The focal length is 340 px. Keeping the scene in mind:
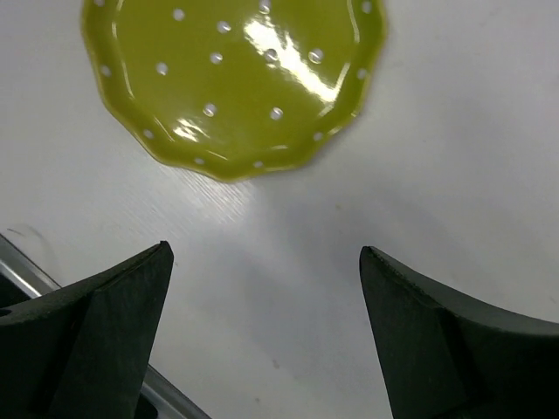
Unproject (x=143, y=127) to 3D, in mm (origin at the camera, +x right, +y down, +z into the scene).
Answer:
(-94, -59, 239)

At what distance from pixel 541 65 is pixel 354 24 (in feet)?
0.42

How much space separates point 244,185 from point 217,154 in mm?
32

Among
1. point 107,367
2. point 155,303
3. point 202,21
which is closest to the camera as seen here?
point 107,367

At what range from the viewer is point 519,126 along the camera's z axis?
0.772ft

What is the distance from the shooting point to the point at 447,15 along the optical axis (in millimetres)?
225

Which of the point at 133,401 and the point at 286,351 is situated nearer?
the point at 133,401

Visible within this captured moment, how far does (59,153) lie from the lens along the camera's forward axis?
0.871 ft

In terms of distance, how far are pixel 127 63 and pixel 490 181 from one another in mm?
271

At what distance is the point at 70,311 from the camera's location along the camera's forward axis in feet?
0.26

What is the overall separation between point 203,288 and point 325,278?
99 mm

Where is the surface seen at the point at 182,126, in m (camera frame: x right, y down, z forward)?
(-0.068, -0.061, 0.243)

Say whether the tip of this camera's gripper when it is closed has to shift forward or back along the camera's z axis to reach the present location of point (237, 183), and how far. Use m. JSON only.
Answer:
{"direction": "forward", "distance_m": 0.110}

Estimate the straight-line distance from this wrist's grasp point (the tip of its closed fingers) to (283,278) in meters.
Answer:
0.13

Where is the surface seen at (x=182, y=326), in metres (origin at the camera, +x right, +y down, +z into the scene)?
(-0.080, 0.097, 0.288)

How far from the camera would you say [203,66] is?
23.5 centimetres

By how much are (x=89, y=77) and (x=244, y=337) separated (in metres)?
0.24

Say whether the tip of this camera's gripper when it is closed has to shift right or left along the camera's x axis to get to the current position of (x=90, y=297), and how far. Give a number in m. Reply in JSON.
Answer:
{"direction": "left", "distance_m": 0.043}

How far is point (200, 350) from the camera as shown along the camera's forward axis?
29.1 cm

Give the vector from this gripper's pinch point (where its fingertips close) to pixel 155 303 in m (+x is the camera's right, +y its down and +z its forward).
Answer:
(-0.041, 0.017, -0.019)

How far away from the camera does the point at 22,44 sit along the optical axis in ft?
0.82

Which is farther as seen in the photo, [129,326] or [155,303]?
[155,303]

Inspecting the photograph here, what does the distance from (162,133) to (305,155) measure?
103 mm

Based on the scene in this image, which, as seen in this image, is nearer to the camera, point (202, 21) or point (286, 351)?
point (202, 21)

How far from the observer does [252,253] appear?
0.27 meters

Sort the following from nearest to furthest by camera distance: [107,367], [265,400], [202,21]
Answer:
1. [107,367]
2. [202,21]
3. [265,400]

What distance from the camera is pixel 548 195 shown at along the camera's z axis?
24.3 centimetres
